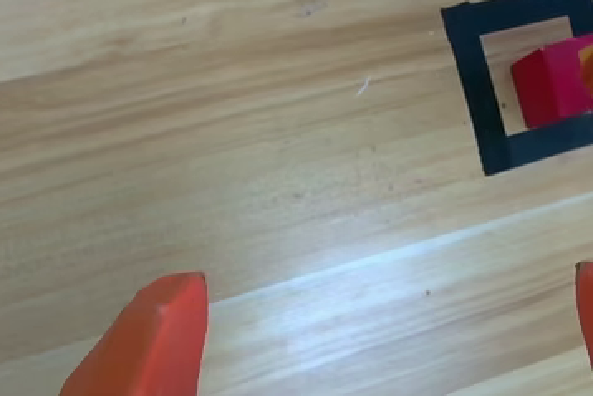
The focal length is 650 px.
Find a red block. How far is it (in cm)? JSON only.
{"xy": [550, 91], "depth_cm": 36.4}
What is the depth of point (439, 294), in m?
0.387
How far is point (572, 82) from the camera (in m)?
0.360
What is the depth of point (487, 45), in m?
0.394
